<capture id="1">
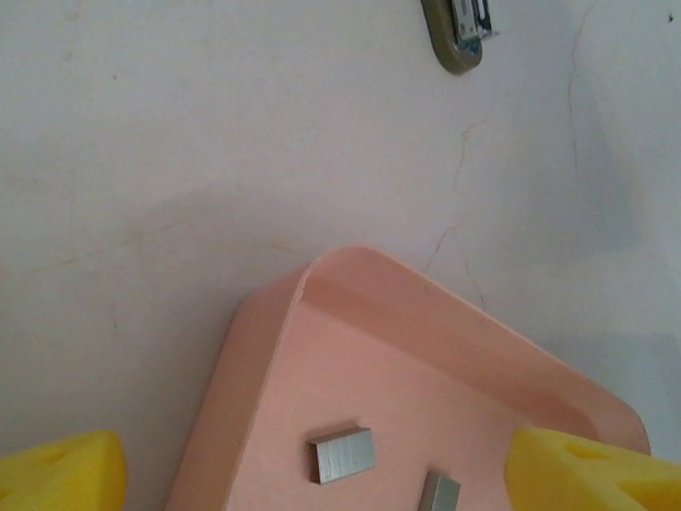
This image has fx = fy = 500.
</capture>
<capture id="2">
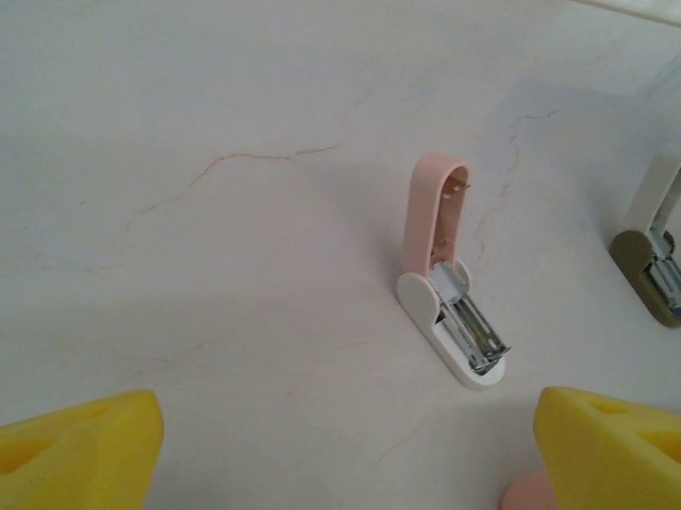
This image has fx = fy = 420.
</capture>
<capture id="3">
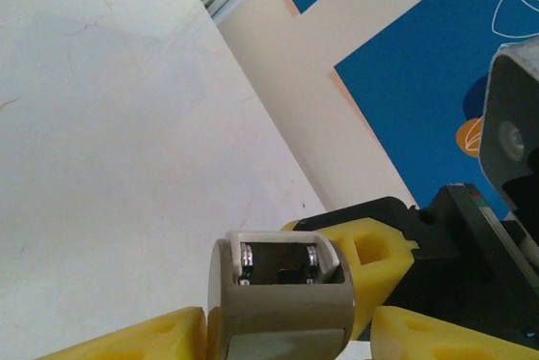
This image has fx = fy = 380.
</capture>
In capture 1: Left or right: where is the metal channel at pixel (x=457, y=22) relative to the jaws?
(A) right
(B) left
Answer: A
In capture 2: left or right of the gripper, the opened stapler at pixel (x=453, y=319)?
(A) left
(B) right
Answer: B
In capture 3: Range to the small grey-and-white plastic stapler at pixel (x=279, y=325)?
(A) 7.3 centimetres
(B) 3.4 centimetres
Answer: A
